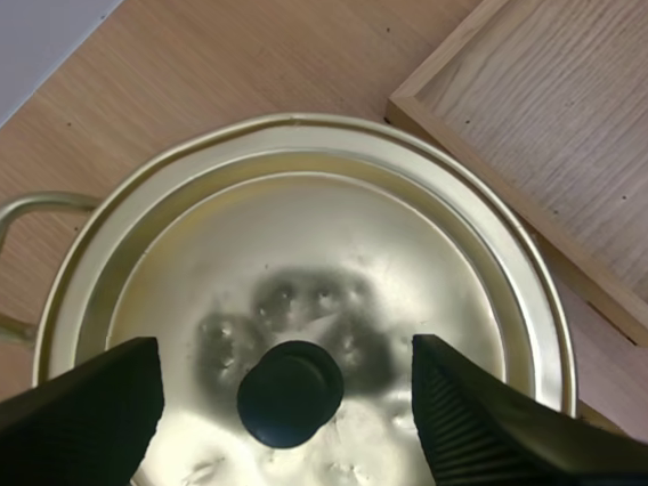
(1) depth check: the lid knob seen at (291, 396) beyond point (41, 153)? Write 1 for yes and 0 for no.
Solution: 0
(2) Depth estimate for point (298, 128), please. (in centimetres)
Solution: 14.4 centimetres
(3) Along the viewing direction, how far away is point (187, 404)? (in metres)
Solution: 0.142 metres
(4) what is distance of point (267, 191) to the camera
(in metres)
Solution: 0.149 metres
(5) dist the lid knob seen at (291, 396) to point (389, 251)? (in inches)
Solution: 2.2 inches
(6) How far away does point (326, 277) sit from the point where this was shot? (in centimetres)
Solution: 14.1 centimetres
